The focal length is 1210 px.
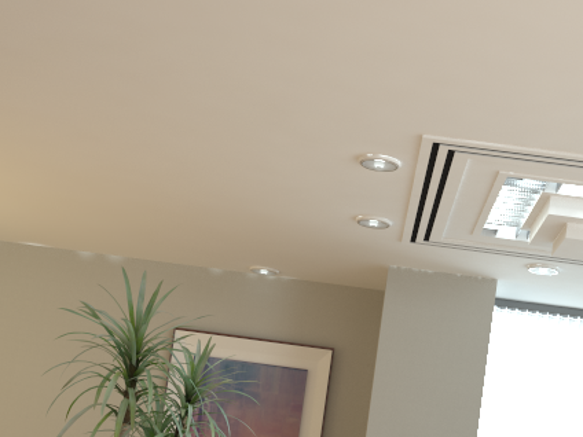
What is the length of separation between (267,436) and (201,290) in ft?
4.25

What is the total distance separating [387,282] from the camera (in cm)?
885

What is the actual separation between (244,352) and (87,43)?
4.55m

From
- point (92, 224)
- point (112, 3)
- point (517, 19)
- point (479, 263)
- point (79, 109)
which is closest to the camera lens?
point (517, 19)

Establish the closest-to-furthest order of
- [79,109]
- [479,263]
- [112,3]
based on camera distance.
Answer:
1. [112,3]
2. [79,109]
3. [479,263]

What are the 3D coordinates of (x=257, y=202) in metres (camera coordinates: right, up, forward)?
(-0.21, 0.09, 7.71)

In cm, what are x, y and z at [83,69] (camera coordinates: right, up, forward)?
(-96, 67, 586)

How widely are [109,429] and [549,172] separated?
4.70 metres

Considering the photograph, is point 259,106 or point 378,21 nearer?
point 378,21

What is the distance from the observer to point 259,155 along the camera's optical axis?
676 cm

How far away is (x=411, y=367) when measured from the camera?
8.69 m

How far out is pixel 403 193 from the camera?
7.05 metres

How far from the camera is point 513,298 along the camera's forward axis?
30.8 ft

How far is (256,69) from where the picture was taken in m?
5.54

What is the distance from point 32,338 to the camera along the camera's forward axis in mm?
9812

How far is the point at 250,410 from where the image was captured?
9.55 meters

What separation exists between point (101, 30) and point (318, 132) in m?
1.32

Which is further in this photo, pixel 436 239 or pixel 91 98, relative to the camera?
pixel 436 239

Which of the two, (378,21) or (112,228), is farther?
(112,228)

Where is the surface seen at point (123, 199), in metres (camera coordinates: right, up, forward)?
(-1.10, 0.11, 8.14)

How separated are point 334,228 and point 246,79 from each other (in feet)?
8.35

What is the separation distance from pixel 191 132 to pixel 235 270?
134 inches

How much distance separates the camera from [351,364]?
9646mm
